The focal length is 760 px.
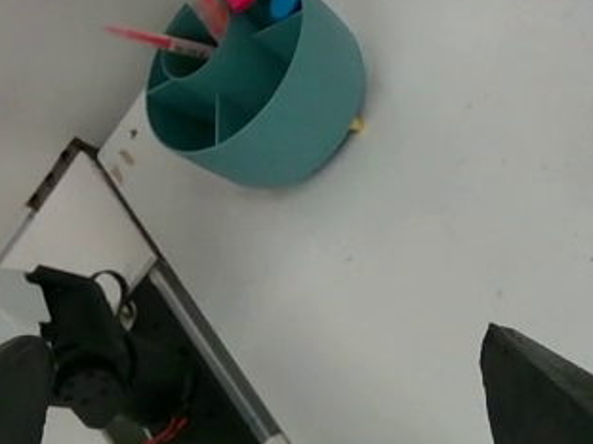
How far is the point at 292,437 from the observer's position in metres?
0.500

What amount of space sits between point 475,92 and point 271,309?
0.207 metres

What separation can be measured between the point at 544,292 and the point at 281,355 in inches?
7.50

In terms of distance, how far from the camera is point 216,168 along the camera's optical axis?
0.520m

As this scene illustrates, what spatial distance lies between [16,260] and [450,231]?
0.496m

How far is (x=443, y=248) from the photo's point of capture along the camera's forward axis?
0.476 metres

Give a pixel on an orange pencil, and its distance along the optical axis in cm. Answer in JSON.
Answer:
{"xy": [164, 39], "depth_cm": 51.5}

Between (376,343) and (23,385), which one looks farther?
(376,343)

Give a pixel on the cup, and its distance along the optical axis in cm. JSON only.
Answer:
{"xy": [288, 103], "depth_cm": 48.3}

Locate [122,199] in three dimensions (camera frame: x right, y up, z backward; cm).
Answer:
(-16.2, 2.1, -70.6)

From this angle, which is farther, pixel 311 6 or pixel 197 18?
pixel 197 18

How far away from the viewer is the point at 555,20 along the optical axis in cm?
47.9

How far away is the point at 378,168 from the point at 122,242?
0.264 m

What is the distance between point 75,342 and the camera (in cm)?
46.6

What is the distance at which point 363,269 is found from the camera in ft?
1.668

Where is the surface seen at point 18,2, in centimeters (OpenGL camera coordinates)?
(-24.9, 19.6, -67.7)

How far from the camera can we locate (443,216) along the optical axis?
0.483 m

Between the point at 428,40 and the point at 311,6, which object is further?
the point at 428,40

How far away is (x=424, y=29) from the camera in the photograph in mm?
545
